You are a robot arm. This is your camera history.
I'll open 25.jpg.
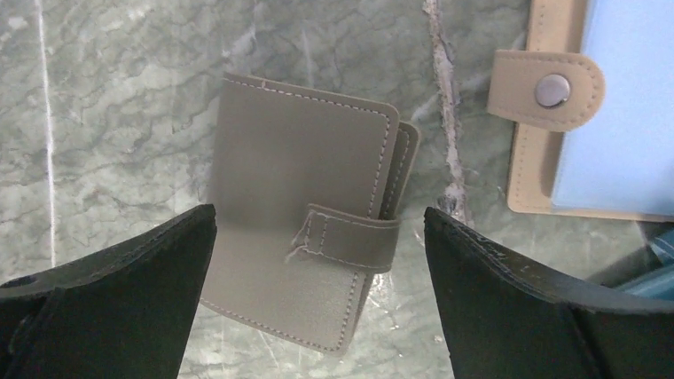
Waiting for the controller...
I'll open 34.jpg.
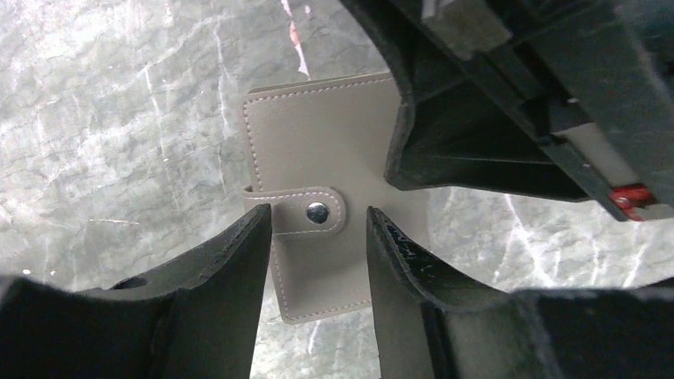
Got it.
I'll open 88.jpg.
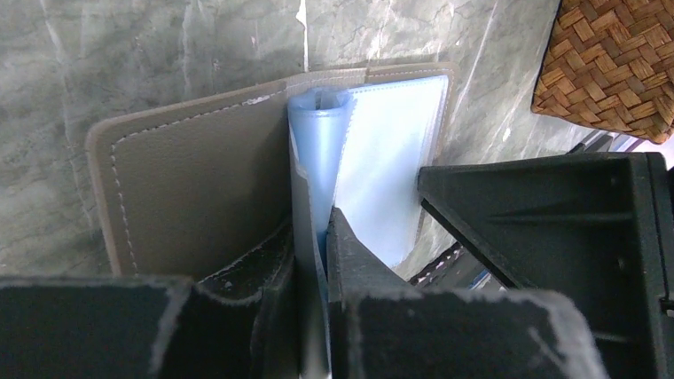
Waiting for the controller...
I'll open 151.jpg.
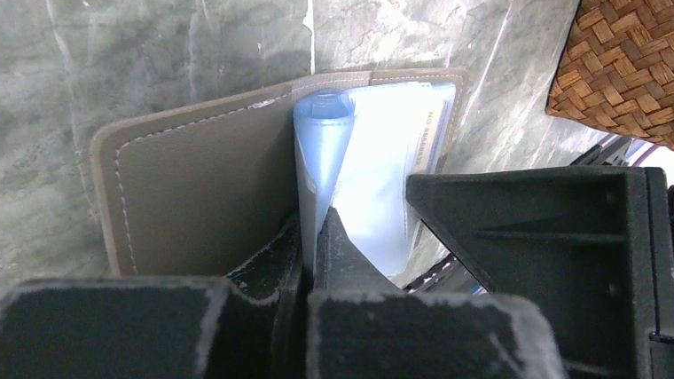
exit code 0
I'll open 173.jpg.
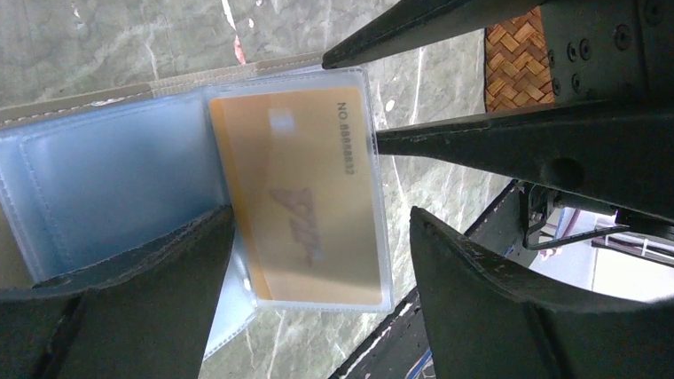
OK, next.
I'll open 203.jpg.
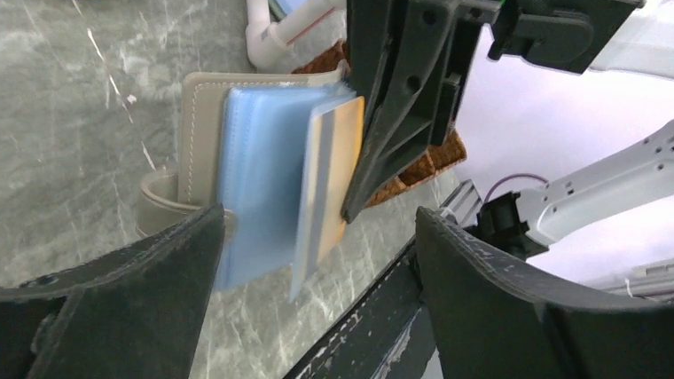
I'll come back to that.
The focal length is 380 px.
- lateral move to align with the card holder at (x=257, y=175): Left 1.0 in.
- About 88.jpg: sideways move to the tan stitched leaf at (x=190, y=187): Left 1.4 in.
